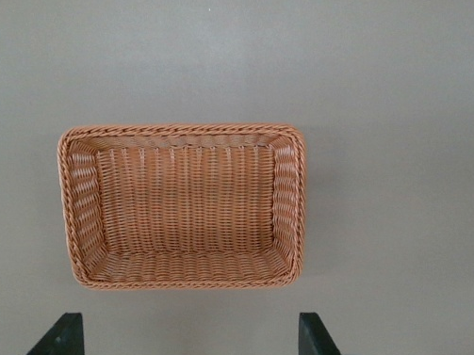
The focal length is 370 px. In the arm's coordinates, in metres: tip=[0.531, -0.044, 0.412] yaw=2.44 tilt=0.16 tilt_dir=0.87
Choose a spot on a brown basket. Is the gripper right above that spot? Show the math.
Brown basket: pixel (172, 206)
Spot straight below the gripper: (208, 158)
Offset right in the image: about -0.058 m
Offset up in the image: about -0.075 m
Image right, in the arm's axes = (cos(yaw), sin(yaw)) = (cos(2.44), sin(2.44)) = (-0.764, 0.645)
Image up, in the arm's axes = (-sin(yaw), cos(yaw)) = (-0.645, -0.764)
Move = offset right * image right + offset up * image up = -0.058 * (-0.764, 0.645) + (-0.075) * (-0.645, -0.764) = (0.093, 0.020) m
Goal = tip + move = (0.531, -0.044) + (0.093, 0.020) = (0.624, -0.024) m
Distance to move = sqrt(0.093^2 + 0.020^2) = 0.095 m
Lined up (within 0.02 m)? 0.095 >= 0.02, so no
